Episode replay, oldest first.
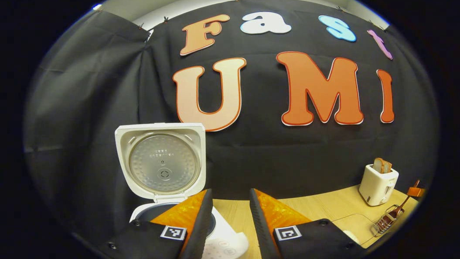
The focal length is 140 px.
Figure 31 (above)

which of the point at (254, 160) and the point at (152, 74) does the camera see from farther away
The point at (152, 74).
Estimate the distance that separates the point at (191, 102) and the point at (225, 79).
17.9 centimeters.
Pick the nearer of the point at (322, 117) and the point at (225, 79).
The point at (322, 117).
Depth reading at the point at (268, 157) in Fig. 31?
49.2 centimeters.
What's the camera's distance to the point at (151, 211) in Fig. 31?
27.1 centimeters.
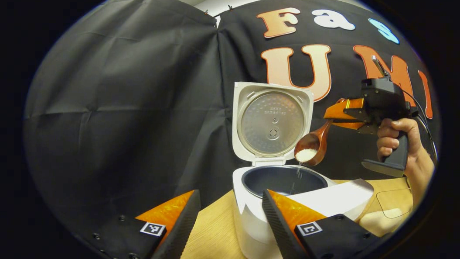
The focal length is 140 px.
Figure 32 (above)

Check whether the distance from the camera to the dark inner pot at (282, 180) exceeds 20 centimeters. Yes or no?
Yes.
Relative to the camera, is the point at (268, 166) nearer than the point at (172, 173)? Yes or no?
Yes.
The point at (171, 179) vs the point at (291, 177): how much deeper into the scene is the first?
18.7 centimeters.
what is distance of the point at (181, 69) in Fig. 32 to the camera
61.1 centimeters.
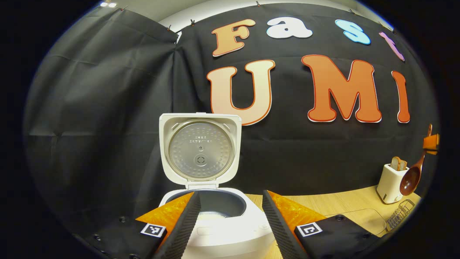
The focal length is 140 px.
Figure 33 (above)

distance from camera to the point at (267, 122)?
53.5 centimeters.
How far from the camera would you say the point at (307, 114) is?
45.8 centimeters.
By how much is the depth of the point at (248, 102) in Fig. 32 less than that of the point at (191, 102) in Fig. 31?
19.8 centimeters.
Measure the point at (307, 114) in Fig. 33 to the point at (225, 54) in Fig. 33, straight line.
53.1 centimeters.
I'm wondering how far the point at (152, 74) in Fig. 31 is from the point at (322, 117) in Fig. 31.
90.9 centimeters.
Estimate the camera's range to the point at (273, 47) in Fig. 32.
57.8 centimeters.
